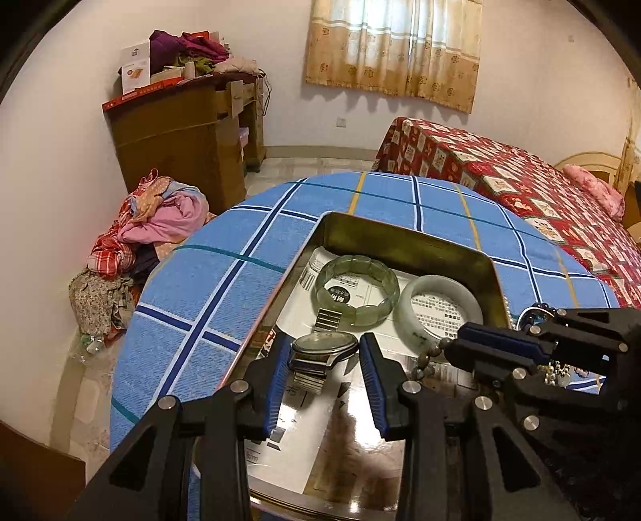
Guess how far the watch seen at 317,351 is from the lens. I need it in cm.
11.5 centimetres
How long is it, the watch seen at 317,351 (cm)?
3.5 centimetres
